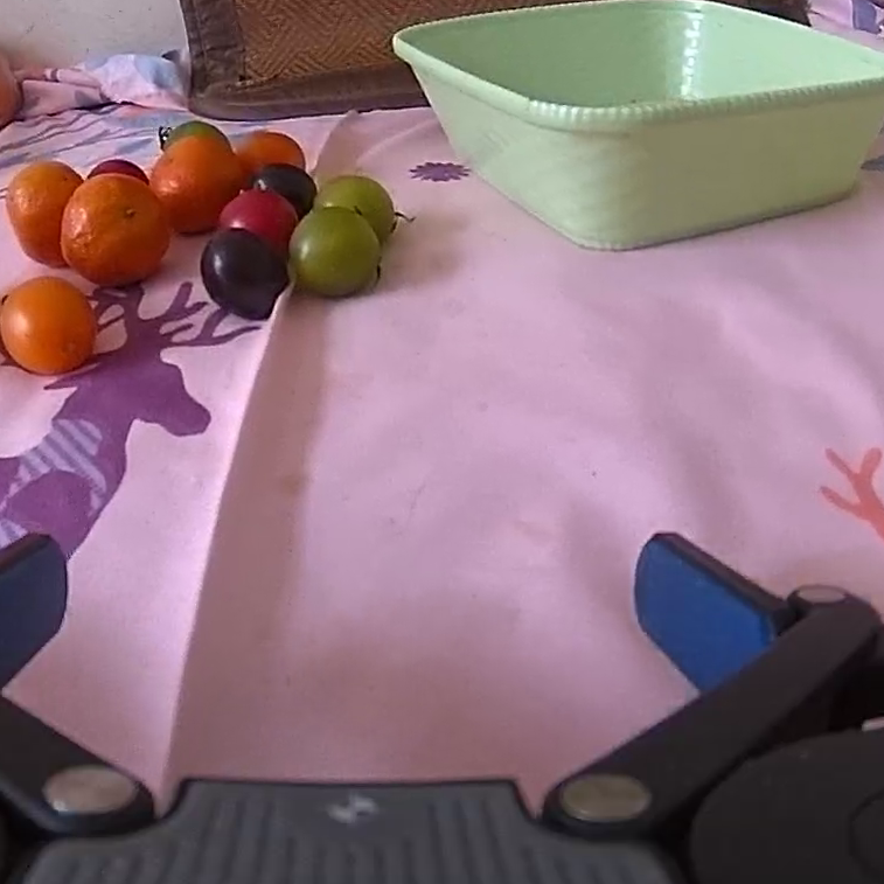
Turn the picture upside down. Is the big orange at (117, 236) now to the right or left of the red fruit at (252, 209)? -> right
If the photo is flipped horizontally, on which side of the red fruit at (252, 209) would the big orange at (117, 236) appear: left or right? -> right
